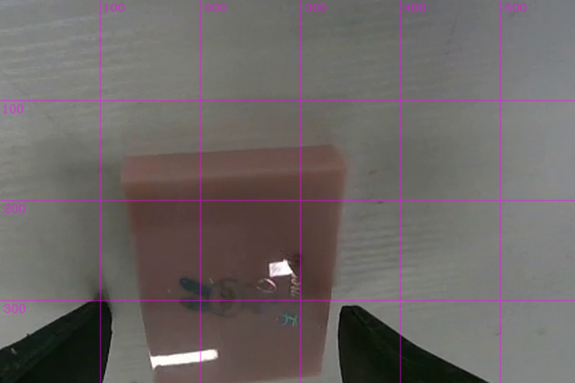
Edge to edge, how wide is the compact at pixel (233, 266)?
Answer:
1.9 in.
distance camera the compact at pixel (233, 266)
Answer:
5.1 in.
